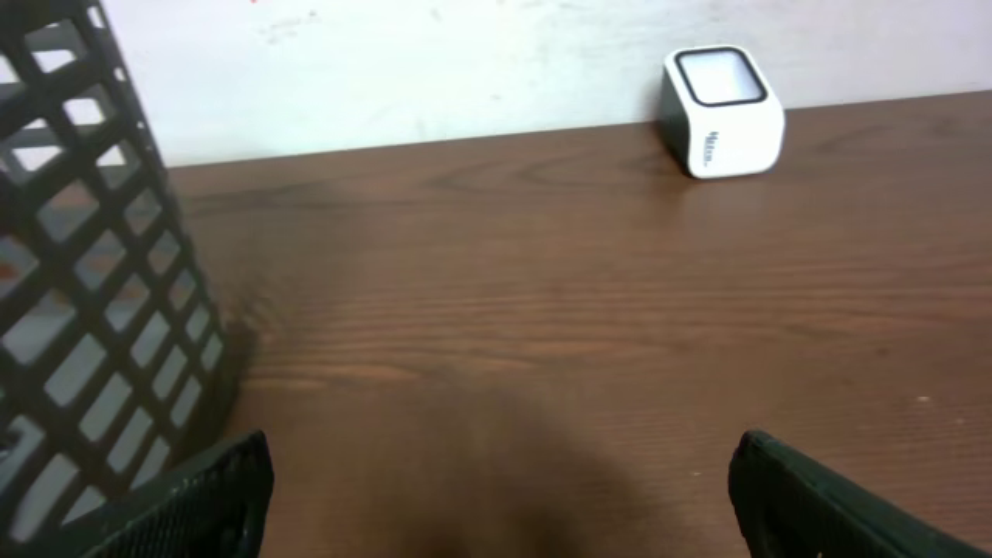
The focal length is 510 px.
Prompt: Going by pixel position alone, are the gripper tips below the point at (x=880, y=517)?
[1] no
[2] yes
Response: [1]

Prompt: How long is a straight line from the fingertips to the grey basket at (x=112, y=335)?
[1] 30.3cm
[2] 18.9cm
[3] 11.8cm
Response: [2]

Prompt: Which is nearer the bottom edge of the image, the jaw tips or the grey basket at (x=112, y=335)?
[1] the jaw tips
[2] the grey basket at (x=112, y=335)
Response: [1]

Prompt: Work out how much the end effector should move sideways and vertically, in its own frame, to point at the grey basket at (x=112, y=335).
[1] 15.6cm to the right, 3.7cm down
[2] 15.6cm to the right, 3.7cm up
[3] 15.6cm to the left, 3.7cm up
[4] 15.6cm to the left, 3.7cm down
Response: [4]

